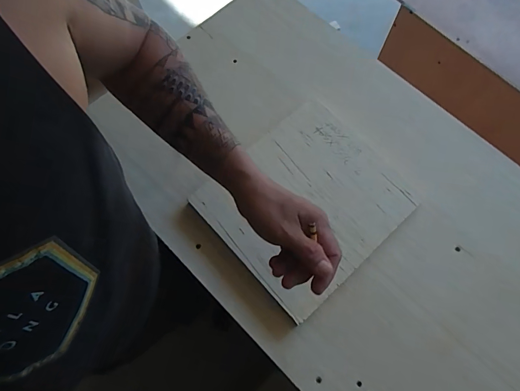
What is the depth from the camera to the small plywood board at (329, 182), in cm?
55.2
